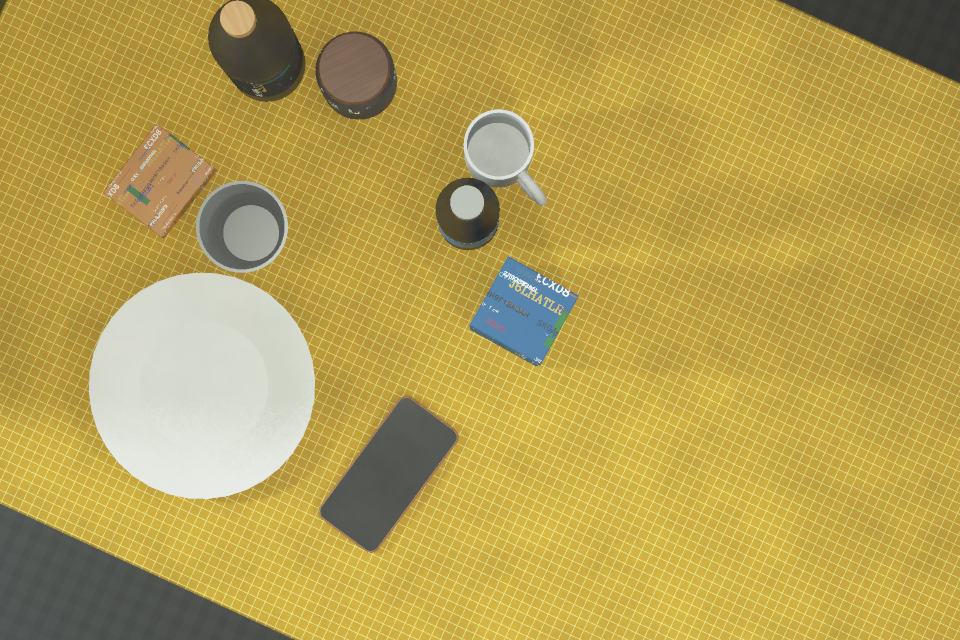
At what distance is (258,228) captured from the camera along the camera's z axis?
244.5cm

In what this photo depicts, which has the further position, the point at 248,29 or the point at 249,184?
the point at 249,184

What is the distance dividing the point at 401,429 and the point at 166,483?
0.235 m

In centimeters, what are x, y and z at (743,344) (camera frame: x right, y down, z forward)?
(25.9, 2.4, 244.6)

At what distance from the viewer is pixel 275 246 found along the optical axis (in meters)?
2.443

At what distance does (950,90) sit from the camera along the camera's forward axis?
8.048ft

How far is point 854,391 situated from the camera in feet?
8.020

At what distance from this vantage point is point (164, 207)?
2.421 m

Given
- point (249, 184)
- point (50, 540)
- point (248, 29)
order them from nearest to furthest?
point (248, 29) → point (249, 184) → point (50, 540)

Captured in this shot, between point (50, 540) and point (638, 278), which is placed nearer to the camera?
point (638, 278)

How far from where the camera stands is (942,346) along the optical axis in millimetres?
2446

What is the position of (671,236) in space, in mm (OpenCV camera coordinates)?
(189, -82, 2449)

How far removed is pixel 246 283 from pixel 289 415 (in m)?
0.136

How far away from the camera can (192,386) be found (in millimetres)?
2441

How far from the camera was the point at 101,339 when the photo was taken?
242.4cm

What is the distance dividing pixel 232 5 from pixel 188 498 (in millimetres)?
537

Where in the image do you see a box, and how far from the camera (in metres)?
[523, 312], 2.263 metres

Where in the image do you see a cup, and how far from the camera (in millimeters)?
(241, 226), 2445 millimeters

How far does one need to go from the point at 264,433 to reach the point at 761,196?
541mm
